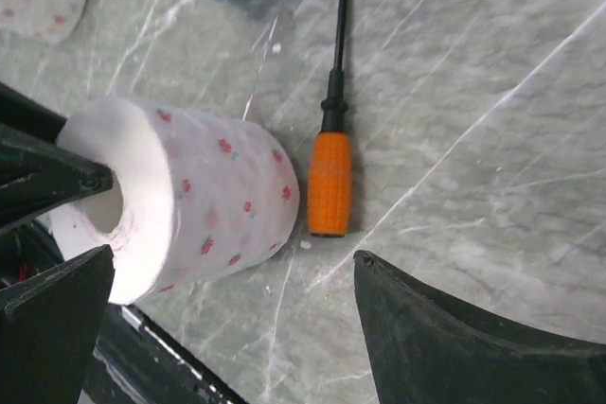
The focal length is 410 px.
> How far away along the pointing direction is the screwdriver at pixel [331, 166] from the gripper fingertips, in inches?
3.8 inches more.
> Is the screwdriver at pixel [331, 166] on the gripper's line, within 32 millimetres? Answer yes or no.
No.
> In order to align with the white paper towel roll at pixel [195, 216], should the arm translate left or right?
Left, as far as I can tell.
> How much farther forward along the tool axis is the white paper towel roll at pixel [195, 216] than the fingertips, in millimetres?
It's 44 millimetres.
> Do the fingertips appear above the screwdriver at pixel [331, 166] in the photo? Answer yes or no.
No.
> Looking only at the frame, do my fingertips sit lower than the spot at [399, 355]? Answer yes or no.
No.
